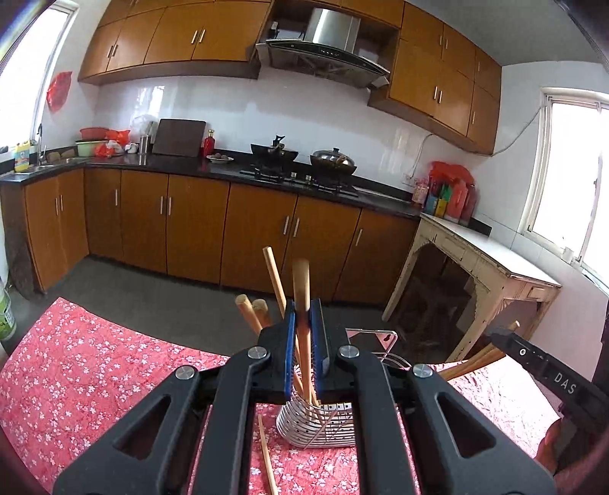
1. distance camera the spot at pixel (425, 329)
From the lens, the spot at pixel (425, 329) is about 1137mm away.
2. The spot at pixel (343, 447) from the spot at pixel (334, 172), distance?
Between the spot at pixel (343, 447) and the spot at pixel (334, 172), the distance is 1401mm.
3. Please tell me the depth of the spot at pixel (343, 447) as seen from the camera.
The range from the camera to the spot at pixel (343, 447) is 230mm.
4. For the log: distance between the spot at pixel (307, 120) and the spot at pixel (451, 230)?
In the real scene, the spot at pixel (307, 120) and the spot at pixel (451, 230) are separated by 1247mm, point to point.
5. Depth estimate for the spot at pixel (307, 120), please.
The distance between the lens and the spot at pixel (307, 120) is 1568mm.
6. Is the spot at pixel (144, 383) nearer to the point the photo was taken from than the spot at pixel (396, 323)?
yes
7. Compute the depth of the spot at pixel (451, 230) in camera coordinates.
In camera coordinates, the spot at pixel (451, 230) has a depth of 1038mm.
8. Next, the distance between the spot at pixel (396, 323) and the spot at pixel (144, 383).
The distance separating the spot at pixel (396, 323) and the spot at pixel (144, 383) is roughly 1455mm.
